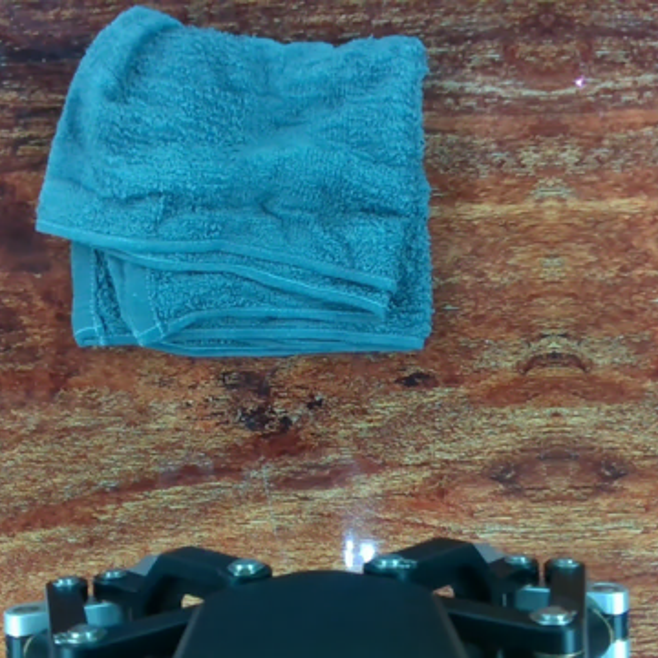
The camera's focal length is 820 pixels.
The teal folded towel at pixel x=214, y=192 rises 47 millimetres from the work surface.
